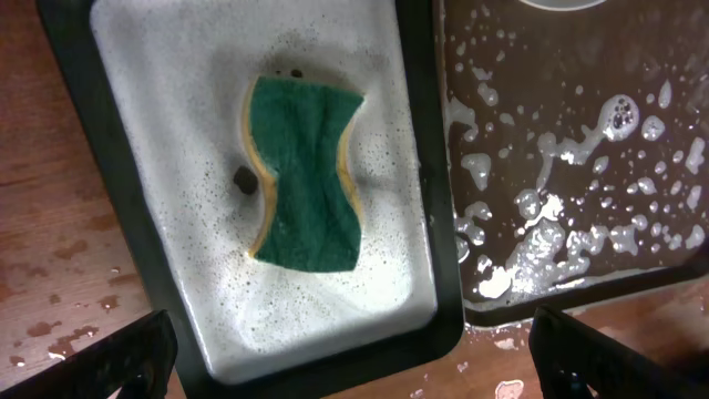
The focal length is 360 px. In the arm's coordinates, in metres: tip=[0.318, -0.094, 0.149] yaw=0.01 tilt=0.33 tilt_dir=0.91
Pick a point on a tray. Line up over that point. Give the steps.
Tray: pixel (338, 365)
Spot straight below the gripper: (309, 211)
Error right in the picture: about 0.023 m
Error up in the picture: about -0.129 m
Picture right, in the arm's axes = (cos(yaw), sin(yaw)) = (cos(0.01), sin(0.01)) = (1.000, 0.010)
Picture up, in the arm's axes = (-sin(yaw), cos(yaw)) = (-0.010, 1.000)
Move = error right * picture right + error up * picture up = 0.023 * (1.000, 0.010) + (-0.129) * (-0.010, 1.000) = (0.024, -0.129) m
Goal = tip + move = (0.318, -0.094) + (0.024, -0.129) = (0.342, -0.223) m
Length of the move = sqrt(0.024^2 + (-0.129)^2) = 0.131 m
Lined up before the move (within 0.02 m)? 0.131 >= 0.02, so no
